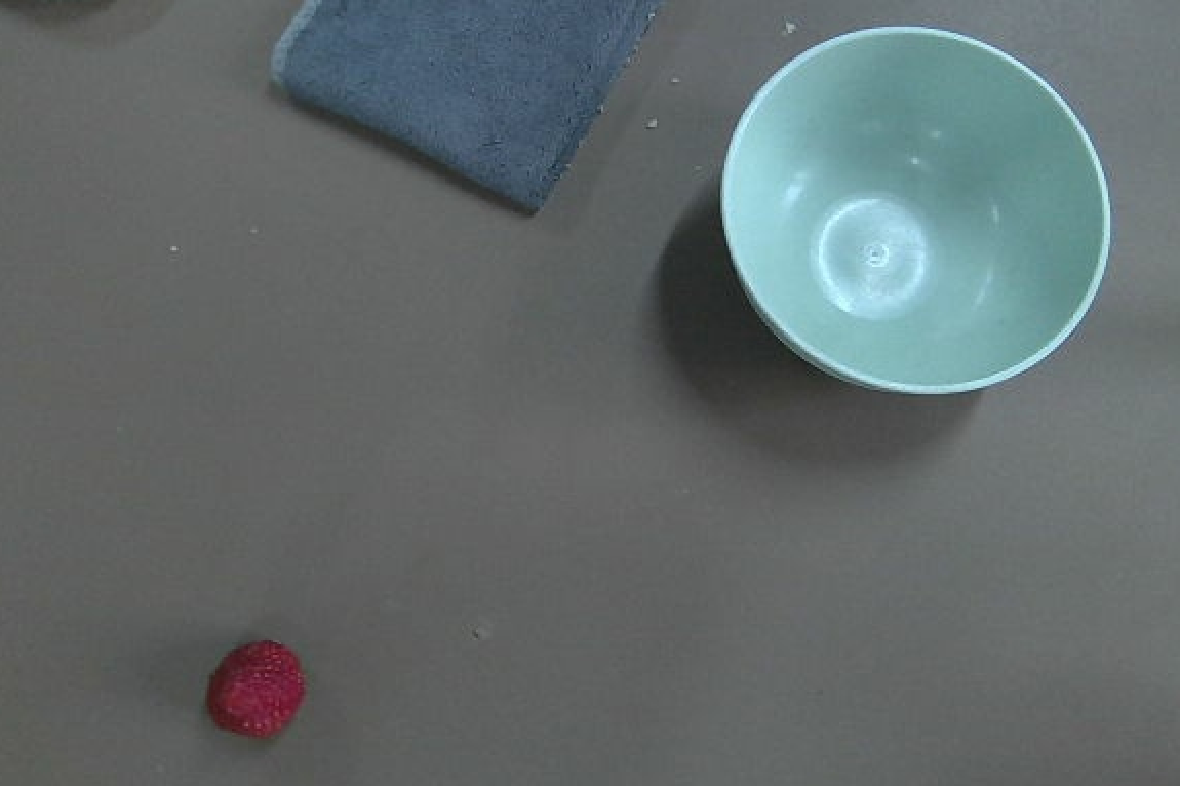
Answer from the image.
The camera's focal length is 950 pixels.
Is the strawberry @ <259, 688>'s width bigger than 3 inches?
no

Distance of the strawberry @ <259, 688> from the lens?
12 inches

